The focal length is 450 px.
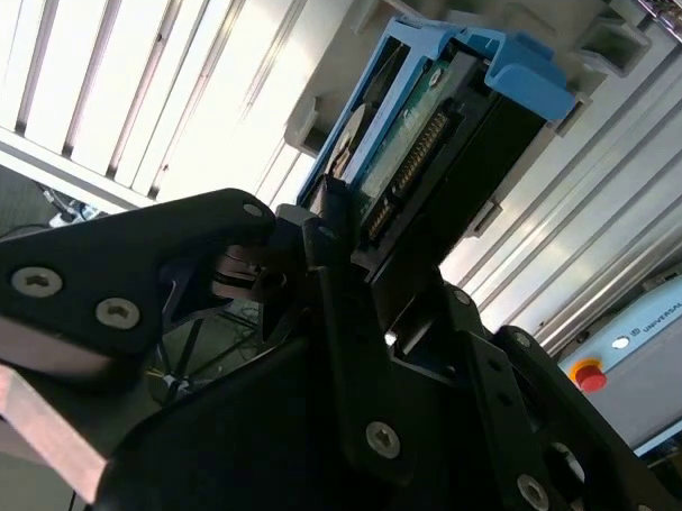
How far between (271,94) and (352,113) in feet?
0.638

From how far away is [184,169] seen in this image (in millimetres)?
407

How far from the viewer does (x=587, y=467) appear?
9.3 cm

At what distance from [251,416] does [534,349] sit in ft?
0.264

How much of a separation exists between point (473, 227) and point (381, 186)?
303 millimetres

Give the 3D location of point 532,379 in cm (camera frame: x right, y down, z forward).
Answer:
(4.7, 3.0, 10.9)

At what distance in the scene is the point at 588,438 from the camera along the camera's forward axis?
3.76 inches

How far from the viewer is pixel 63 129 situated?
1.263 feet

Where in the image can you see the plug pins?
(420, 153)

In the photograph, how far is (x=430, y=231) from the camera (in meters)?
0.114

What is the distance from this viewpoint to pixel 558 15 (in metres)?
0.340

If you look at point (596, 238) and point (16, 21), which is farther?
point (596, 238)

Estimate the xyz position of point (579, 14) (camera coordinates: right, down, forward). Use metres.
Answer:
(0.184, -0.187, 0.340)

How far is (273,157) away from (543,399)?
34.0 cm

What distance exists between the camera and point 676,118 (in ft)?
1.281

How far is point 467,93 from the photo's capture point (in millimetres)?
104

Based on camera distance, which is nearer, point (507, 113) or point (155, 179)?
point (507, 113)
